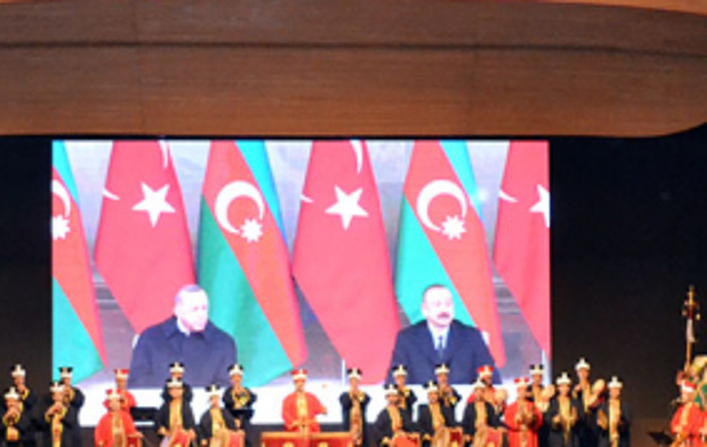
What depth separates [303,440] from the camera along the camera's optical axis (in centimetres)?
1818

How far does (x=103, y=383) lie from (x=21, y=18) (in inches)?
191

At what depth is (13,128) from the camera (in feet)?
69.7

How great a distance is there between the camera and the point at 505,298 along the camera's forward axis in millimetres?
21906

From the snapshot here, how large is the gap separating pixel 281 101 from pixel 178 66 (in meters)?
1.39

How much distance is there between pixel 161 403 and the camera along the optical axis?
2034cm

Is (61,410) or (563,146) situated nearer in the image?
(61,410)

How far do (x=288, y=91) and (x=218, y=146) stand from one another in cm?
124

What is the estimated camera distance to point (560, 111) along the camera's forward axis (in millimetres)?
21663

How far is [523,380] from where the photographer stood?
18202 mm

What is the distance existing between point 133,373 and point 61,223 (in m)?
2.29

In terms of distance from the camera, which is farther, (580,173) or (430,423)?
(580,173)

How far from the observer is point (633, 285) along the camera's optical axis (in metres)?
22.6

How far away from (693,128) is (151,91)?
7189 millimetres

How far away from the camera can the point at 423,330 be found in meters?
21.4

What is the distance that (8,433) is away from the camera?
1741 centimetres

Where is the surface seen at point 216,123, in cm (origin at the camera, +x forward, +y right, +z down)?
(2141, -178, -129)

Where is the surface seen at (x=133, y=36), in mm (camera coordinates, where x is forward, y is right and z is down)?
(20722, -2755, -2348)

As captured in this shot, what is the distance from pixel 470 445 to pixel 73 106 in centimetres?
689

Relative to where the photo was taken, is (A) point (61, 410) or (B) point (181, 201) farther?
(B) point (181, 201)

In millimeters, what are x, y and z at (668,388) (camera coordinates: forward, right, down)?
(22482, 4225, 2211)
